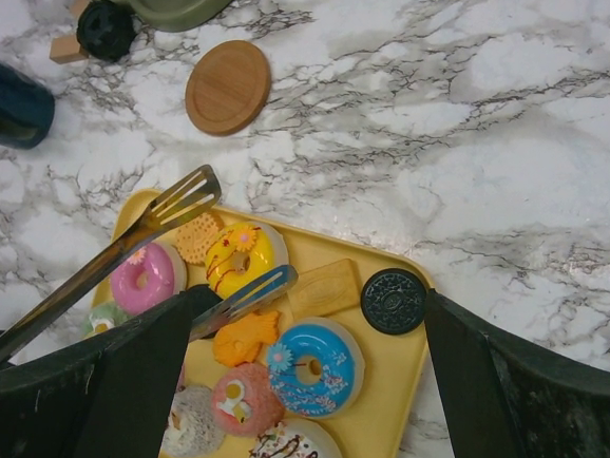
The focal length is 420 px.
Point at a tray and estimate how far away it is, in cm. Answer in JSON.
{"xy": [366, 432], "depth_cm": 28.9}
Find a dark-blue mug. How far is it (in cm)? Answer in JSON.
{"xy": [19, 106], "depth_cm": 44.0}
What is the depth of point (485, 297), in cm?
27.4
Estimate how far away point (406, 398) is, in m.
0.281
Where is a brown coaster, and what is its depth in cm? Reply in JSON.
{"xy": [230, 79], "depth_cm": 37.4}
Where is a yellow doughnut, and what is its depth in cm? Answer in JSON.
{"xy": [247, 248], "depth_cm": 30.7}
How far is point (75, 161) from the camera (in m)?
0.450
